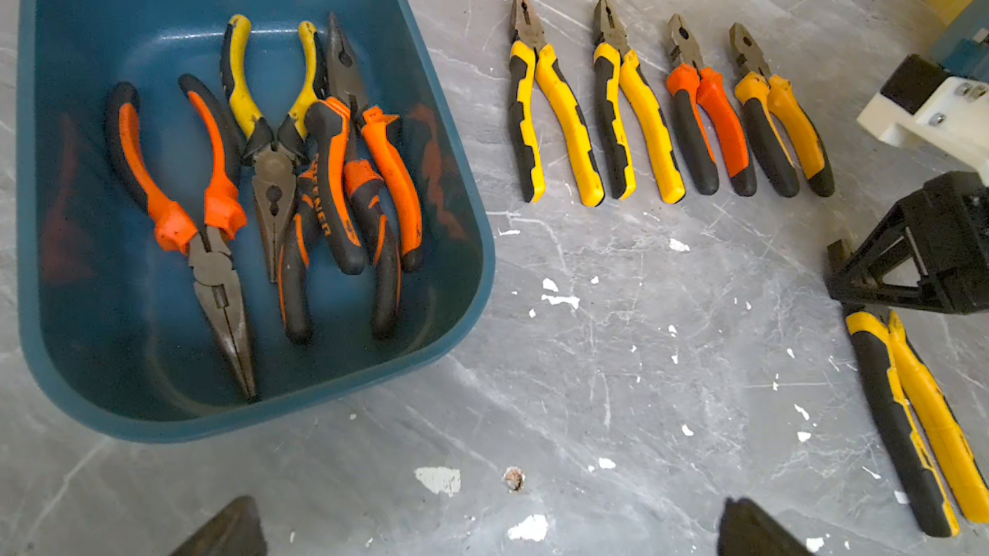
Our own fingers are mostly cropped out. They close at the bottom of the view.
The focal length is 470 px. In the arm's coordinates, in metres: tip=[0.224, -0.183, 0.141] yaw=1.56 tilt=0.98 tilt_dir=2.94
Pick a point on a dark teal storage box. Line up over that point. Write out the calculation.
Dark teal storage box: pixel (26, 143)
Spot straight below the gripper: (404, 522)
Gap right in the image ~ -0.153 m
Gap up in the image ~ 0.114 m
Image right, in the arm's axes = (cos(yaw), sin(yaw)) = (cos(1.56), sin(1.56)) = (0.011, 1.000)
Image up, in the arm's axes = (-sin(yaw), cos(yaw)) = (-1.000, 0.011)
Move = gap right * image right + gap up * image up = -0.153 * (0.011, 1.000) + 0.114 * (-1.000, 0.011) = (-0.116, -0.152) m
New position = tip + move = (0.224, -0.183) + (-0.116, -0.152) = (0.108, -0.335) m
Distance to move = sqrt((-0.116)**2 + (-0.152)**2) = 0.191 m
Lined up to begin with (within 0.02 m)? 0.191 >= 0.02, so no
